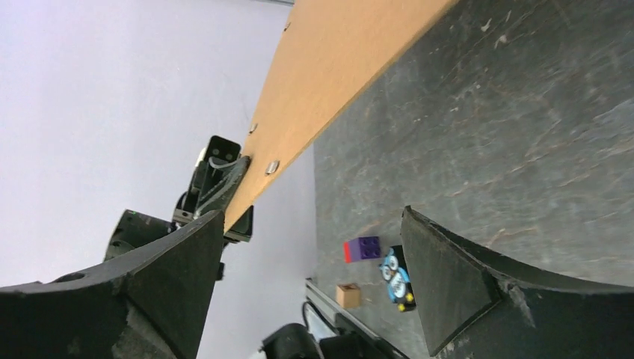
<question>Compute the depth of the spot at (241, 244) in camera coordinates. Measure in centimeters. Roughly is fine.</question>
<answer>approximately 77 centimeters</answer>
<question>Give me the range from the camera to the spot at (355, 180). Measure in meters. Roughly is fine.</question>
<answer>approximately 0.55 meters</answer>
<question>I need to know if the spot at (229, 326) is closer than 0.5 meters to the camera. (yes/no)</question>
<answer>no</answer>
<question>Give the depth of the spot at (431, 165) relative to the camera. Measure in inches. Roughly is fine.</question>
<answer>approximately 14 inches</answer>
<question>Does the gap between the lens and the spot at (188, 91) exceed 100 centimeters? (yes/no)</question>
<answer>no</answer>
